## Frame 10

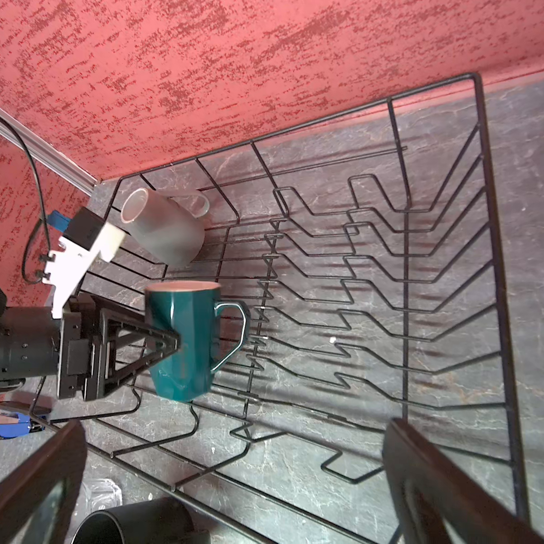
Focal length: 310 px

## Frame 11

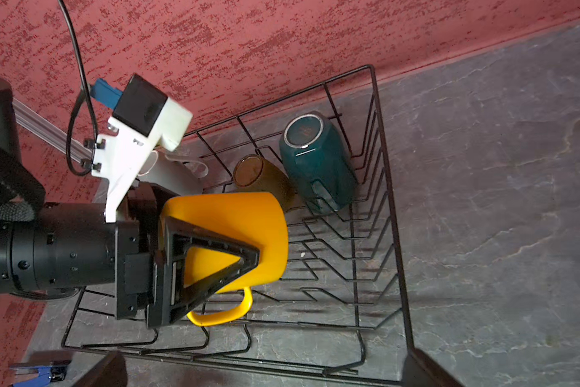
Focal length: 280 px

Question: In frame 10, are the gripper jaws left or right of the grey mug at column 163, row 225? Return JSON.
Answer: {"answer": "right"}

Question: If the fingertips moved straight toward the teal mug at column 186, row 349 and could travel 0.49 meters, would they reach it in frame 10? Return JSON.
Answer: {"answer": true}

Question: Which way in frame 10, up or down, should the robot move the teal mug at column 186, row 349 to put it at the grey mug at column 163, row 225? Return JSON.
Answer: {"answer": "up"}

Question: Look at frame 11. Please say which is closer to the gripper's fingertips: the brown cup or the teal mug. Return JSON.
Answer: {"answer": "teal mug"}

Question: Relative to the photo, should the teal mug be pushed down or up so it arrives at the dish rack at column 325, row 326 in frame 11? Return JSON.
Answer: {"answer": "down"}

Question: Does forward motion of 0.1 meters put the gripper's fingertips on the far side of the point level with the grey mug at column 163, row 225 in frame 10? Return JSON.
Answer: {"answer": false}

